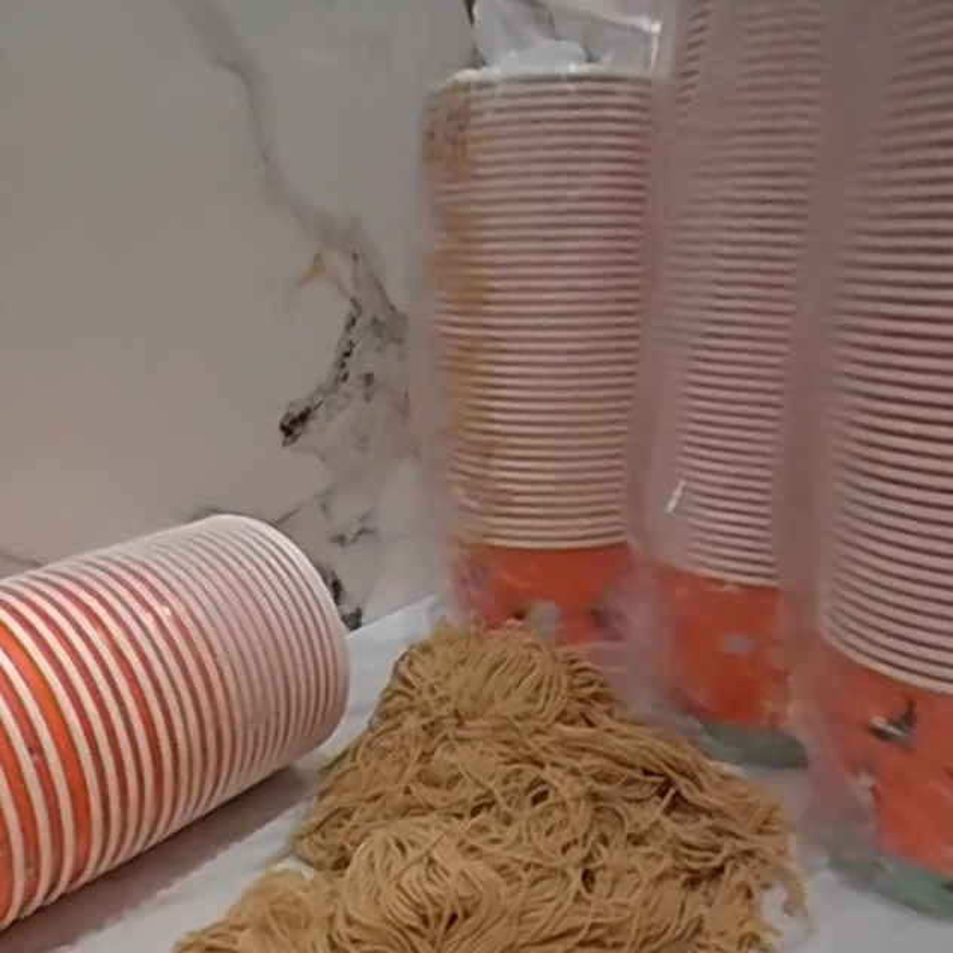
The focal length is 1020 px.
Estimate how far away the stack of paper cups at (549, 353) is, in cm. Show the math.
Opposite edges: (571, 67), (571, 643)
True size ≈ 38.8 cm
Size in the image = 643 − 67 = 576 px
Depth = focal length × true size ÷ size in the image = 1020 × 38.8 ÷ 576 = 68.7 cm
